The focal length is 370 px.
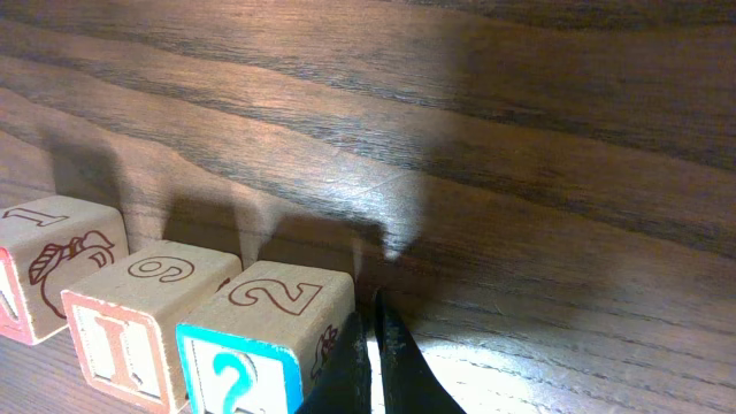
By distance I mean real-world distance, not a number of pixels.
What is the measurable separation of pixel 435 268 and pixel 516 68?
0.150 feet

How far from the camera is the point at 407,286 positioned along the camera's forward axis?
91mm

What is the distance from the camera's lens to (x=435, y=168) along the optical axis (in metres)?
0.080

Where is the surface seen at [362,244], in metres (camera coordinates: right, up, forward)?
(0.000, -0.010, 0.092)

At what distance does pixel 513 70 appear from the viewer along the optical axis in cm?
7.0

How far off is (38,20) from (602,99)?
14.2 cm

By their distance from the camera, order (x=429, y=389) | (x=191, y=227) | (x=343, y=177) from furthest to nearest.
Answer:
(x=191, y=227), (x=343, y=177), (x=429, y=389)

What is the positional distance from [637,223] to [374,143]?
0.054 meters

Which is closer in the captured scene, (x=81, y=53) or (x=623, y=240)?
(x=623, y=240)

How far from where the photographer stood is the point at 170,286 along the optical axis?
0.294 ft

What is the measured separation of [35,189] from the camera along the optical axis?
12.7cm

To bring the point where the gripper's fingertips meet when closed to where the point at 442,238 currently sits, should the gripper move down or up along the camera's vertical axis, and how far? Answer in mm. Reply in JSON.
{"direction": "up", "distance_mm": 27}

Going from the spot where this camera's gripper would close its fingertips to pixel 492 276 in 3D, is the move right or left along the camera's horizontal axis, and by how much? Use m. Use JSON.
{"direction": "right", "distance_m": 0.029}

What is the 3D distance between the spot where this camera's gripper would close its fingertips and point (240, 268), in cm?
4.0

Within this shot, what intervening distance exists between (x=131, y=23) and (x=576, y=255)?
4.67 inches

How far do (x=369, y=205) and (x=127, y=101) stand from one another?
0.074 meters

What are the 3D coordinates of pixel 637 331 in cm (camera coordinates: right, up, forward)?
(5.7, -2.6, 7.7)

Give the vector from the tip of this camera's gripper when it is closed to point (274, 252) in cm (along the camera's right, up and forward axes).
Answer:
(-2.4, 2.2, 0.7)

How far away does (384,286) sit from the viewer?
0.307ft

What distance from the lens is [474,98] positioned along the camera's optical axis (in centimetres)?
7.4

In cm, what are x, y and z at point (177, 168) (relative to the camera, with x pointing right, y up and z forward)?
(-5.2, 1.0, 10.3)

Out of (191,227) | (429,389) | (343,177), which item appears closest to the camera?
(429,389)

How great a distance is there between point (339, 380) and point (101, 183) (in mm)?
101

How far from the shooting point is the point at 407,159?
82 mm

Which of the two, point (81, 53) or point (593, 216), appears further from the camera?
point (81, 53)

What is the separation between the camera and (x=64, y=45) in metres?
0.103

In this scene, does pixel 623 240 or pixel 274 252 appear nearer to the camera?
pixel 623 240
